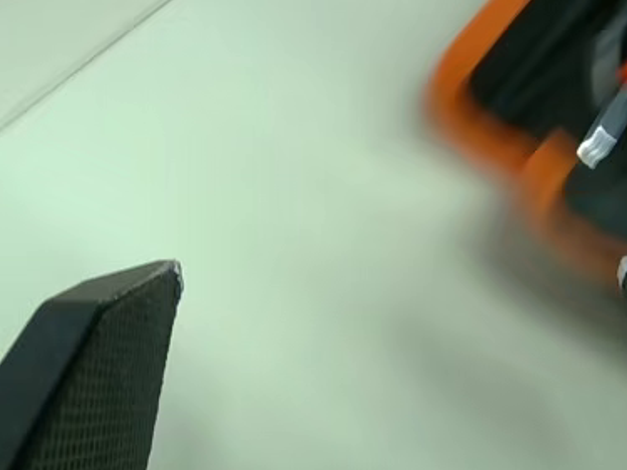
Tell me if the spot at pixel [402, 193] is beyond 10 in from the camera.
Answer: No.
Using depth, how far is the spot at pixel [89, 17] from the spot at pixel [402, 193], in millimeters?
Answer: 124 mm.
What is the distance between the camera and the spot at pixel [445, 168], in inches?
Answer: 6.6 in.
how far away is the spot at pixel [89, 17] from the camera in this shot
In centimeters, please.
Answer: 21.7 cm.
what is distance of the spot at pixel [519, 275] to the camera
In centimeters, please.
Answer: 15.0 cm.
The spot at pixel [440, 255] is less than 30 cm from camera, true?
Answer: Yes.
